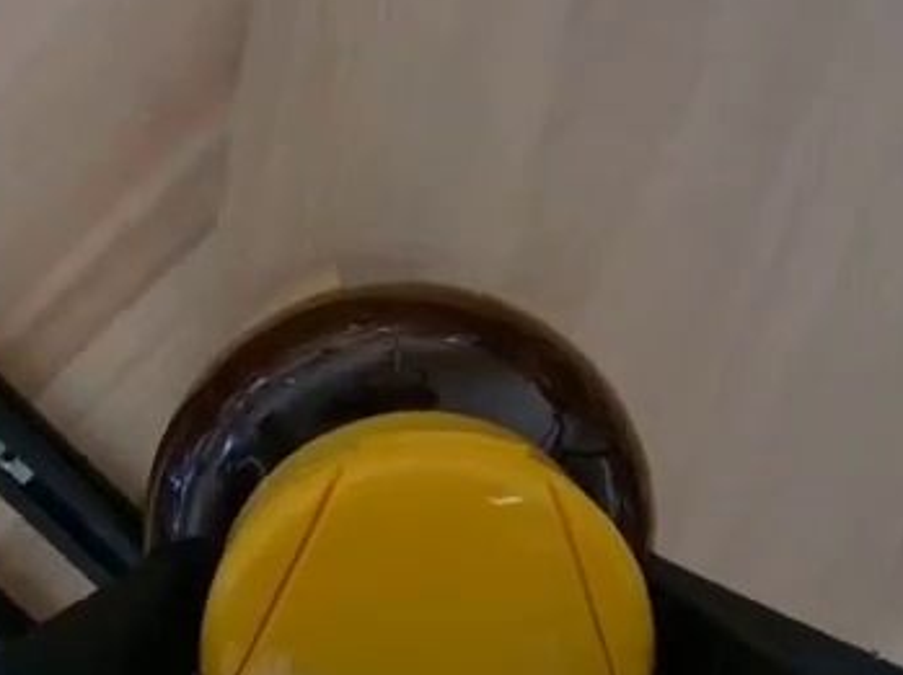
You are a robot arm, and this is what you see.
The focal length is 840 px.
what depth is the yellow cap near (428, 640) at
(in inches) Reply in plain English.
The picture puts the yellow cap near (428, 640) at a depth of 3.3 in.

